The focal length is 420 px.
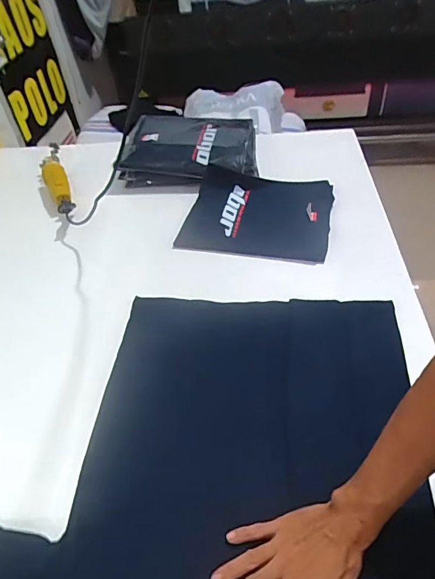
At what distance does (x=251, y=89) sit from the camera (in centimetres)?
139.7

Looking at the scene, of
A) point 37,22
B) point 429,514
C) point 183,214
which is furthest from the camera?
point 37,22

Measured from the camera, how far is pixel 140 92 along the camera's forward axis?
2.436 m

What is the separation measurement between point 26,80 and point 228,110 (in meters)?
1.192

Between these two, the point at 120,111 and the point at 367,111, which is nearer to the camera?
the point at 120,111

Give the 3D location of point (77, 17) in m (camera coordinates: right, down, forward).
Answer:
(-0.752, -1.458, 2.263)

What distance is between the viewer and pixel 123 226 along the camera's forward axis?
1.081 meters

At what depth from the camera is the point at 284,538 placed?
496mm

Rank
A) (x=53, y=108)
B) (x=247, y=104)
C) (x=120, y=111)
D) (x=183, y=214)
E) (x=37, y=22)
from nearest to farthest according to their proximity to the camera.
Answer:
1. (x=183, y=214)
2. (x=247, y=104)
3. (x=120, y=111)
4. (x=37, y=22)
5. (x=53, y=108)

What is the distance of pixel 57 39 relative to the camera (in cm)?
226.3

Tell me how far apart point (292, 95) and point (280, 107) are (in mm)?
957

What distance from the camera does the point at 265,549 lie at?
0.497 m

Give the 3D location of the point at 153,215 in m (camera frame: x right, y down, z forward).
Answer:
(-0.166, -0.194, 1.101)

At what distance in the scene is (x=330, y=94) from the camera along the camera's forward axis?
2.260m

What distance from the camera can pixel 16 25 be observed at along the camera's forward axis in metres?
1.885

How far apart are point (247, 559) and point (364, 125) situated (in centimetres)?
243.1

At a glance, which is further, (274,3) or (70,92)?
(70,92)

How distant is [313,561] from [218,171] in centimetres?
86.4

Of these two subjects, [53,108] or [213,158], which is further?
[53,108]

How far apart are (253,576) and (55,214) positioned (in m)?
0.907

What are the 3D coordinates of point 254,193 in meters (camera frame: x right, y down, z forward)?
(0.092, -0.242, 1.061)

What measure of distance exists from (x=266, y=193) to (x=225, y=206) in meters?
0.122

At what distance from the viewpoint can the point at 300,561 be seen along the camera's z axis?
0.475 m
